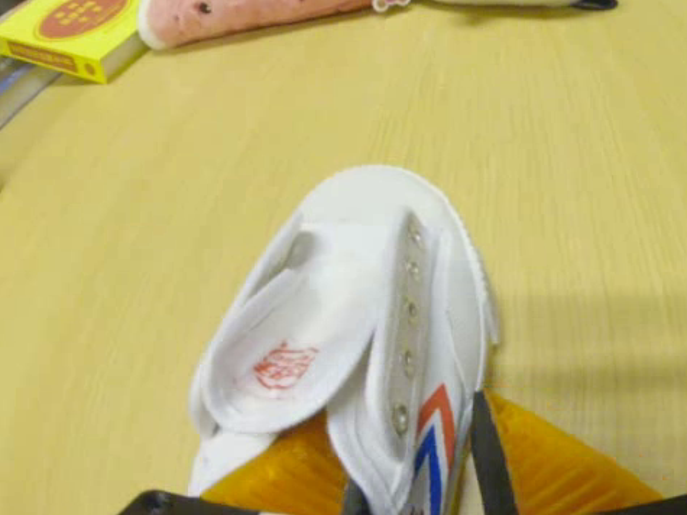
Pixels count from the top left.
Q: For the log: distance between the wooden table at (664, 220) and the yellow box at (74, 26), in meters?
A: roughly 0.66 meters
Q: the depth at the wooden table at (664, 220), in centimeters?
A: The wooden table at (664, 220) sits about 18 centimeters away.
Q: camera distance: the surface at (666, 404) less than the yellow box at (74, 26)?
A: Yes.
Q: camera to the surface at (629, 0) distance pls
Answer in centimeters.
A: The camera is 33 centimeters from the surface at (629, 0).
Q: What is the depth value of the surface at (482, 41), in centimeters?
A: Approximately 32 centimeters.
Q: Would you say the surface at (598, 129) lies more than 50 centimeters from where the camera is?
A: No.
